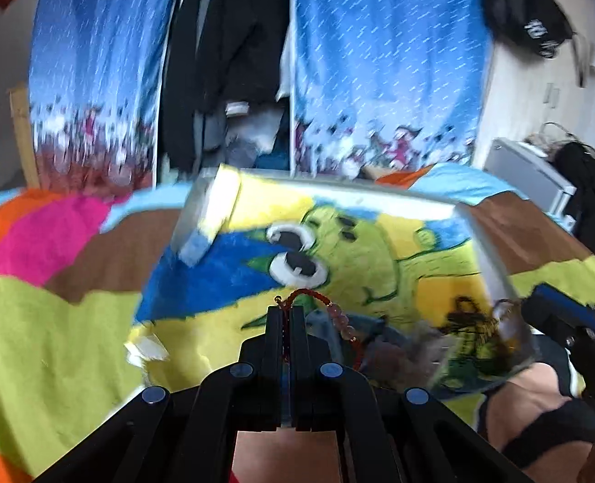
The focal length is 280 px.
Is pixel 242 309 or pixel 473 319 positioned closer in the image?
pixel 242 309

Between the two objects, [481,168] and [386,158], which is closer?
[386,158]

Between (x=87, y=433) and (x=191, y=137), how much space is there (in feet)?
2.855

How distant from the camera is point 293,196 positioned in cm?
32.0

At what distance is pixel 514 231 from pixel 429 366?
1.149 ft

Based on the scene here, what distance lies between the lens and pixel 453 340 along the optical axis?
0.530 feet

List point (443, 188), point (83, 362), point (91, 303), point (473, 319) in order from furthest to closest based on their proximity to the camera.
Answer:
point (443, 188) → point (473, 319) → point (91, 303) → point (83, 362)

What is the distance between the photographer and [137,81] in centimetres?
62.9

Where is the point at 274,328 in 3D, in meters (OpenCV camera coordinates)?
(-0.008, 0.033, 0.102)

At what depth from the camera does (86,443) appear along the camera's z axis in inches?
1.49

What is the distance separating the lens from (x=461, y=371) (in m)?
0.200

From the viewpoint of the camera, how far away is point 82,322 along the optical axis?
19.5 centimetres

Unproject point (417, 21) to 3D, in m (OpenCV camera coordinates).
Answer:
(0.372, -0.654, 0.586)

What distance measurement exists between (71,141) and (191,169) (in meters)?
0.499

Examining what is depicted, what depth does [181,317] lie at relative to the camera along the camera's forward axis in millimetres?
196

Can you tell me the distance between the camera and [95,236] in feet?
1.062

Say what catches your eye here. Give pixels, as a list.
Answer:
- red beaded string (312, 293)

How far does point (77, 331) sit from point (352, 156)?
0.854 metres
